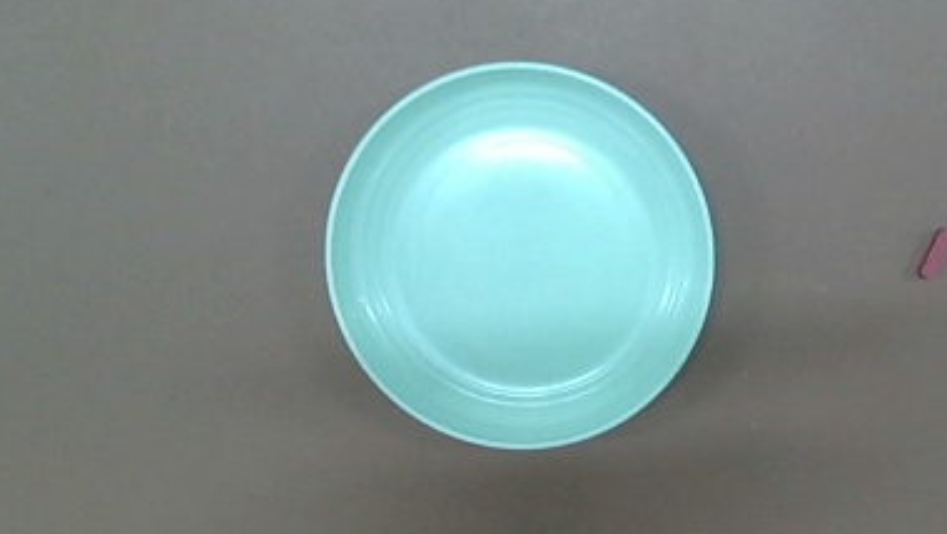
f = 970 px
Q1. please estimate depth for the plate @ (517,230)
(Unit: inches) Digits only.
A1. 20.0

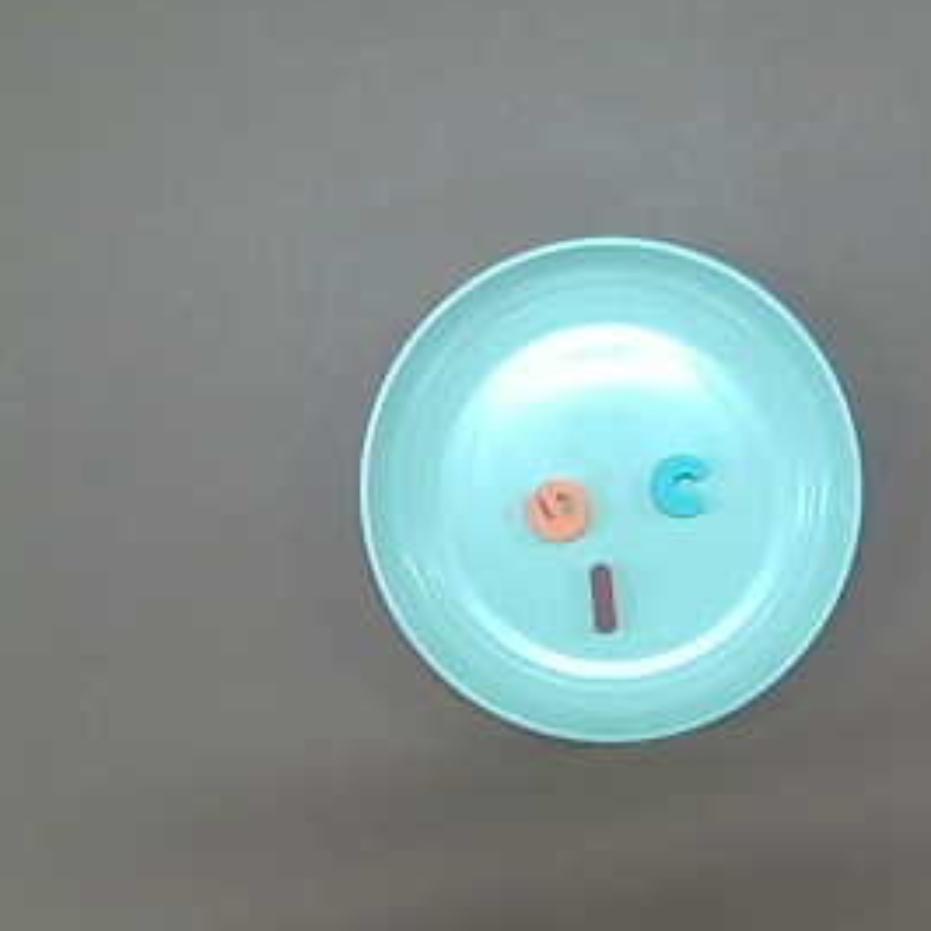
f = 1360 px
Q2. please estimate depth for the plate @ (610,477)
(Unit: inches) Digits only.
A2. 21.7

